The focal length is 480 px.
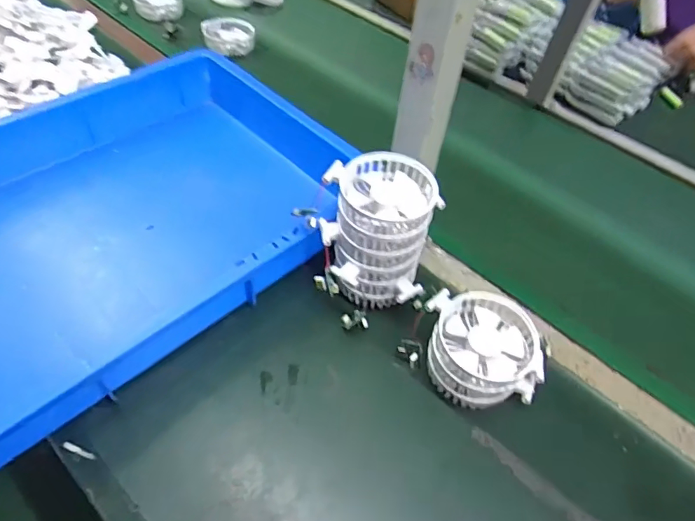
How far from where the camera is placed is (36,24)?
0.777 meters

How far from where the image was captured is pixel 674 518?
405 millimetres

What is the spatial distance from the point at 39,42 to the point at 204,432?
27.58 inches

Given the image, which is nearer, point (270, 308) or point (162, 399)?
point (162, 399)

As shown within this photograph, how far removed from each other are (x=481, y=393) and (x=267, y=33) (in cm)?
72.3

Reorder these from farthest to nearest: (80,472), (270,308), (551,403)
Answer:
(270,308), (551,403), (80,472)

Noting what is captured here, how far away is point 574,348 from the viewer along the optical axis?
497mm

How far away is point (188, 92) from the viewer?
2.252 ft

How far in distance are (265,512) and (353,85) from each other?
0.640m

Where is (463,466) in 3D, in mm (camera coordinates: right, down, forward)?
(105, 186, 433)

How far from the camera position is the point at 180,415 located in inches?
17.44

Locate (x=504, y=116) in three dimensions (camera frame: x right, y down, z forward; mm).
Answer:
(283, -260, 862)

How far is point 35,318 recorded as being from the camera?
49.2cm

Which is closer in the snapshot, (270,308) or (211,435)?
(211,435)

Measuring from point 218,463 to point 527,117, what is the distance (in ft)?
2.410

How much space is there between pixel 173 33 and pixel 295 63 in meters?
0.236

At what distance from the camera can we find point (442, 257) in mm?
583

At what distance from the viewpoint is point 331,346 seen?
0.499m

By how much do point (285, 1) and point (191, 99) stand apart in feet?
1.393

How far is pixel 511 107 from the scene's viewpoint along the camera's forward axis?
0.851m

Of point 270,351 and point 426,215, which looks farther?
point 270,351

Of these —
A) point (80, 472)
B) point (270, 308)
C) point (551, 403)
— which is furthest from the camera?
point (270, 308)

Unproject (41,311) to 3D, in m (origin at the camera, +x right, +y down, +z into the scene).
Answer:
(-0.319, 0.054, 0.498)
